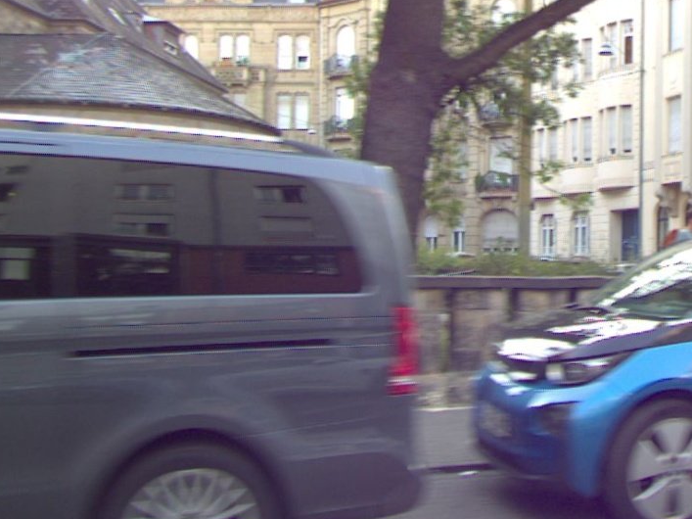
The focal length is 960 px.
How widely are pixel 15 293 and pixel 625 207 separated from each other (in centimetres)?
3836

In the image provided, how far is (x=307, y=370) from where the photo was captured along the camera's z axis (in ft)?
13.1

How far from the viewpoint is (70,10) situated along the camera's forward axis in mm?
35522

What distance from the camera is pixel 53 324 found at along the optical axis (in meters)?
3.88

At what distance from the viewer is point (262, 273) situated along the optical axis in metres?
4.03

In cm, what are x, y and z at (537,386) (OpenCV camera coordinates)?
(101, 64, 498)

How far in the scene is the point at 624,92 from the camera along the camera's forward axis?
38.7 meters

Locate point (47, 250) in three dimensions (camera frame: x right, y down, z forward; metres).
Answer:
(-1.08, -0.03, 3.82)

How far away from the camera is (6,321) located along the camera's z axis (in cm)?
384

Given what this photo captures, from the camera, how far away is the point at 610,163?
3919cm

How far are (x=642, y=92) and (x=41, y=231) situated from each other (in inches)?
1436

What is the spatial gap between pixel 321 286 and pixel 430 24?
9622mm

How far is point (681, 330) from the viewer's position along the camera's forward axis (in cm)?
488

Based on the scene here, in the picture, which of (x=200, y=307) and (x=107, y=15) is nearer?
(x=200, y=307)

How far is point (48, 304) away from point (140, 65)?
26448 millimetres

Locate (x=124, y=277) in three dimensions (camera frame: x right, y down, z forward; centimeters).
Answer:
(-84, 7, 396)

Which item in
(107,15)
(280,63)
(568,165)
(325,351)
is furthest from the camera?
(280,63)

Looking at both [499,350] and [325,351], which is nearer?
[325,351]

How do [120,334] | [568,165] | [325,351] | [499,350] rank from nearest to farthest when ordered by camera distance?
[120,334], [325,351], [499,350], [568,165]

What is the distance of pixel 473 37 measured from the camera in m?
13.7

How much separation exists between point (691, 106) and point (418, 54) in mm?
28515

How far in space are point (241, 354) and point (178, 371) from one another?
24 centimetres

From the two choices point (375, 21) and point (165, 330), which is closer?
point (165, 330)
